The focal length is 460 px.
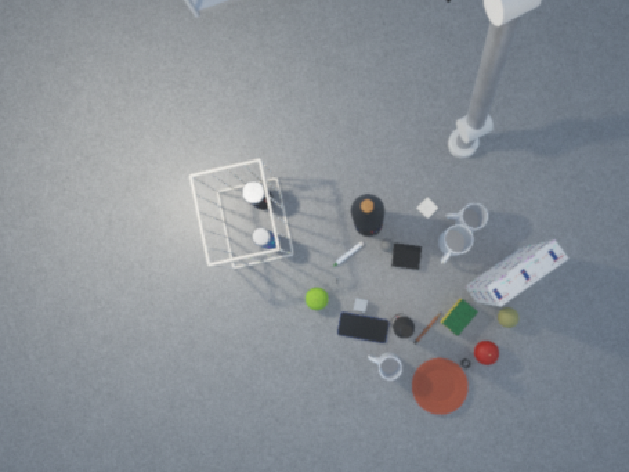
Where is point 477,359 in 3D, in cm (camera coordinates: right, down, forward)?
(47.3, 35.7, 128.9)

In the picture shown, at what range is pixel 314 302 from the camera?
4.429 feet

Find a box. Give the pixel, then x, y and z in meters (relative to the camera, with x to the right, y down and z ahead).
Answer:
(407, 256), at (0.279, 0.063, 1.368)

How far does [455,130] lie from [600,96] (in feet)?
1.505

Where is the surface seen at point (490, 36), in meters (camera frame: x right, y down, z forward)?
(0.336, -0.377, 0.881)

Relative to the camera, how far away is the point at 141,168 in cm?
152.6

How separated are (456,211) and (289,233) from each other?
51.5 cm

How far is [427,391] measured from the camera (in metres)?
1.338

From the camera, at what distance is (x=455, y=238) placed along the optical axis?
4.509 feet

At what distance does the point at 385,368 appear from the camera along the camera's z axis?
136.1 cm

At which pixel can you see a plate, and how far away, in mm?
[440,386], 1335 mm

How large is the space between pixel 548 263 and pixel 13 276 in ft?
5.188

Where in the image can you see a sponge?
(459, 317)

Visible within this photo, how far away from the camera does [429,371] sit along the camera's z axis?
134.2 centimetres

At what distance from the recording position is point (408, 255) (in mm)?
1368

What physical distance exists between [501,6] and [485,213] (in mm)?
629

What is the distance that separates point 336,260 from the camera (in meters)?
1.409

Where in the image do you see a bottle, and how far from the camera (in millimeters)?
[368,215], 1138 millimeters
